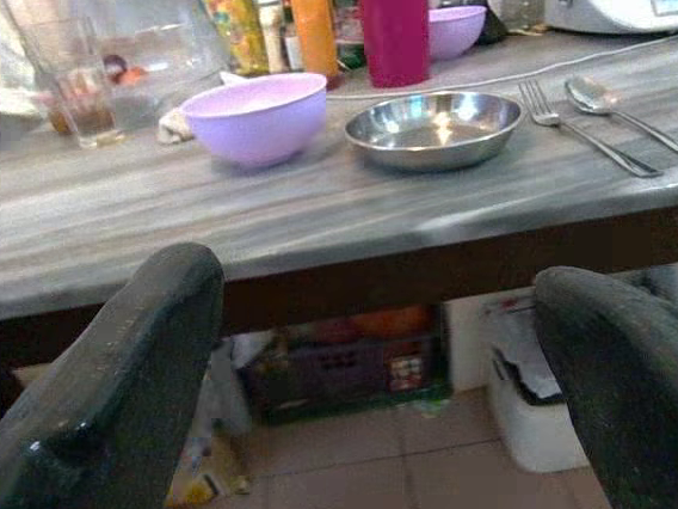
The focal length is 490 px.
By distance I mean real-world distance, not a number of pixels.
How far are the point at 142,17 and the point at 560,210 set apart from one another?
31.24 inches

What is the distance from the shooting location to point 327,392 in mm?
1070

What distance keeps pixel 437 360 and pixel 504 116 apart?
73.5 centimetres

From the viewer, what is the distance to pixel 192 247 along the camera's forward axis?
96 mm

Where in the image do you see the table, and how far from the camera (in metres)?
(357, 213), 0.360 metres

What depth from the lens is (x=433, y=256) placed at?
345 mm

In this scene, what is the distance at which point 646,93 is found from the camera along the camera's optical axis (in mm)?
483

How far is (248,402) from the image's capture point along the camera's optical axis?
1052mm

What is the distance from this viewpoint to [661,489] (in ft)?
0.214

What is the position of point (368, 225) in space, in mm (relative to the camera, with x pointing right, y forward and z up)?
(21, 342, 20)

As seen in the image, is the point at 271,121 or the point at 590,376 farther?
the point at 271,121

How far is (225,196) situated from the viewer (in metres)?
0.425

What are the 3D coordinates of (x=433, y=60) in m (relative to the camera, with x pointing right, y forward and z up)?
(0.150, 0.756, 0.305)

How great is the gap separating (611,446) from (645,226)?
1.072 feet

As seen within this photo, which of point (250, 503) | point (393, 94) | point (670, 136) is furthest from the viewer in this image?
point (250, 503)

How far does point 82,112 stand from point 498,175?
0.533 m

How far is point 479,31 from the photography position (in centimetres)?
75.4

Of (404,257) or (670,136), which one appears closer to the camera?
(404,257)
